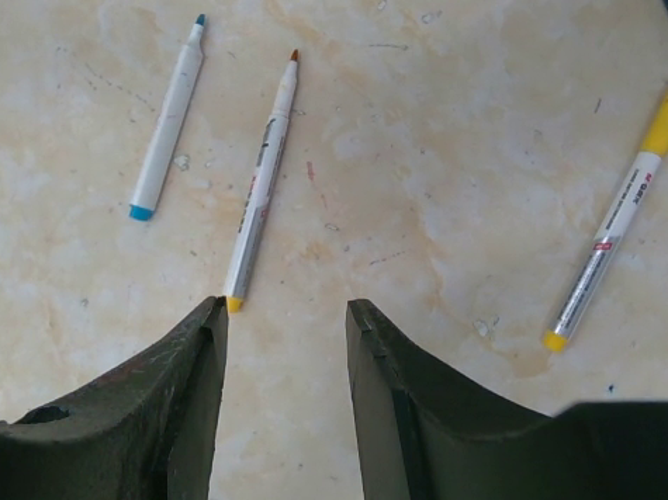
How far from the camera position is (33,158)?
0.289m

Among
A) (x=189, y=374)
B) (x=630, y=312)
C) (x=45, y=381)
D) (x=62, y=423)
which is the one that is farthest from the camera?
(x=45, y=381)

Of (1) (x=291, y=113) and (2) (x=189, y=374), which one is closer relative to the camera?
(2) (x=189, y=374)

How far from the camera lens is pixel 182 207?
281 millimetres

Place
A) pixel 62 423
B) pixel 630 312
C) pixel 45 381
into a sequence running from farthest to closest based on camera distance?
pixel 45 381 > pixel 630 312 > pixel 62 423

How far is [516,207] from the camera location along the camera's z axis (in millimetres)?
268

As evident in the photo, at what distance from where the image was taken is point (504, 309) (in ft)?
0.875

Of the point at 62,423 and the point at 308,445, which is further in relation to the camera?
the point at 308,445

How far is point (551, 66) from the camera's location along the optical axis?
0.883 feet

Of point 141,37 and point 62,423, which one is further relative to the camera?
point 141,37

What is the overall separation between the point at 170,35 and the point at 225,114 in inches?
2.13

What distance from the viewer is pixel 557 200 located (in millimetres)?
267

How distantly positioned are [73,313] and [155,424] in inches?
9.39

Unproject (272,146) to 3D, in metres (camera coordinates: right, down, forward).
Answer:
(-0.031, -0.051, 0.270)

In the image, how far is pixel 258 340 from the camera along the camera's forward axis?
0.903 feet

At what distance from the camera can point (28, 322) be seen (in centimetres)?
28.5

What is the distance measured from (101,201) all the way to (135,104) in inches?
2.16

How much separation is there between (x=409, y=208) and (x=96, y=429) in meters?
0.222

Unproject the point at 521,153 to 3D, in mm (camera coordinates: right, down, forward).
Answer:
(90, -47, 269)

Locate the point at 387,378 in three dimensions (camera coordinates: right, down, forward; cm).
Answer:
(0.9, 2.1, 9.2)

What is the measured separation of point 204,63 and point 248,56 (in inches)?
0.93

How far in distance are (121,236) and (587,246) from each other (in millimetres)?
231

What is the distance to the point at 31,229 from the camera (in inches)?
11.32
